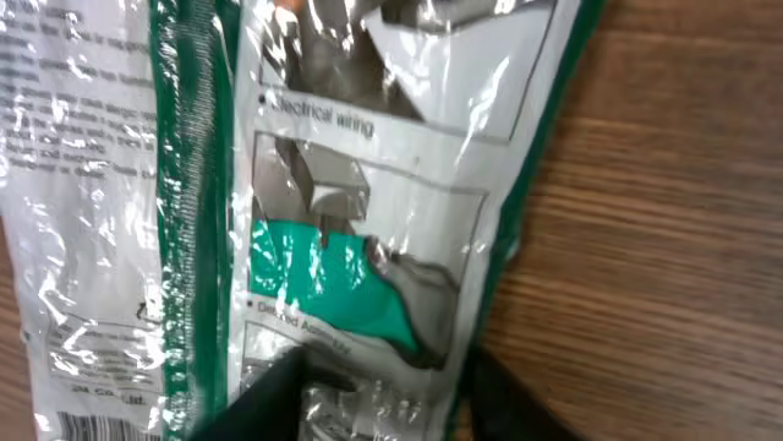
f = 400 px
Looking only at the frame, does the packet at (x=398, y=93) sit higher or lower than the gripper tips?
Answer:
higher
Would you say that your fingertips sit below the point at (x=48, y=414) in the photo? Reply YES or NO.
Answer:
NO
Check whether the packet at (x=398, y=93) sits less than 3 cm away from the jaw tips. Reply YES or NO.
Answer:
NO
